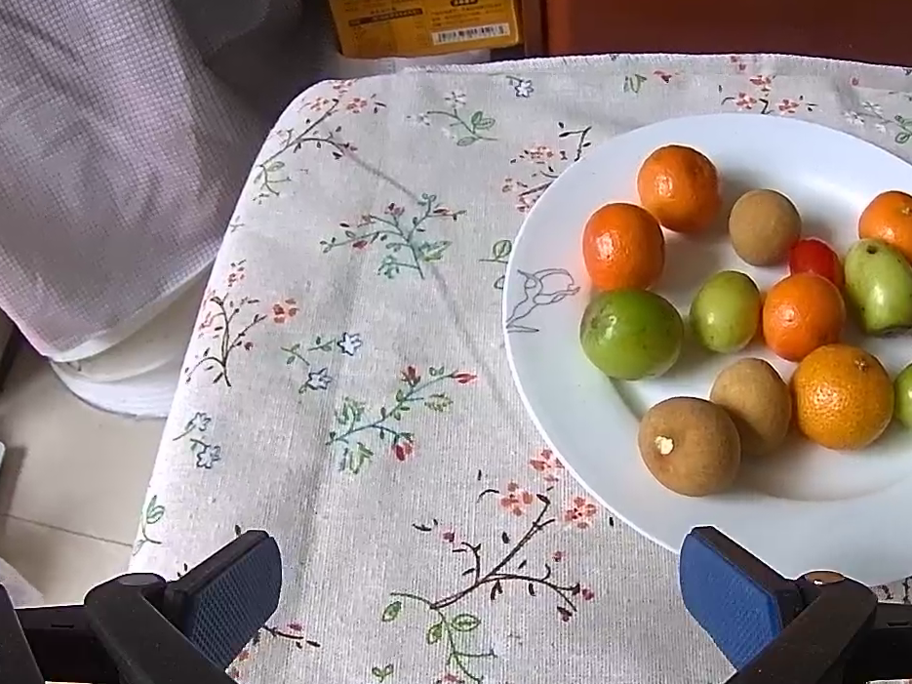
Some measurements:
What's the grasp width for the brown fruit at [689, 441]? 30 millimetres
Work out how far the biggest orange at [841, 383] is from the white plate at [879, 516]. 44 millimetres
